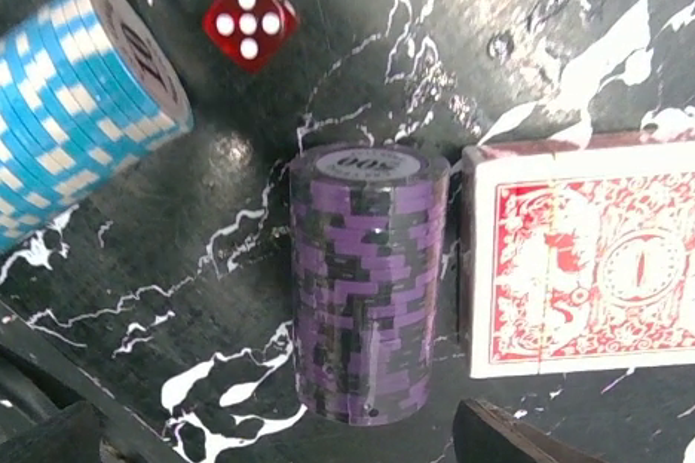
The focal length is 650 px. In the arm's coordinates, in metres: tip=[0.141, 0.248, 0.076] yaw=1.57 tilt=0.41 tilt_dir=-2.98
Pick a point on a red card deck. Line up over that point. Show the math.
Red card deck: pixel (640, 239)
Spot straight below the gripper: (290, 301)
Error right in the picture ≈ 0.093 m
Error up in the picture ≈ 0.029 m
Picture right, in the arm's axes = (cos(yaw), sin(yaw)) = (cos(1.57), sin(1.57)) = (0.001, 1.000)
Picture up, in the arm's axes = (-sin(yaw), cos(yaw)) = (-1.000, 0.001)
Move = error right * picture right + error up * picture up = 0.093 * (0.001, 1.000) + 0.029 * (-1.000, 0.001) = (-0.029, 0.093) m
Target = tip + move = (0.141, 0.248) + (-0.029, 0.093) = (0.112, 0.341) m
Length of the move = sqrt((-0.029)^2 + 0.093^2) = 0.097 m
Lined up before moving (within 0.02 m)? 0.097 >= 0.02, so no
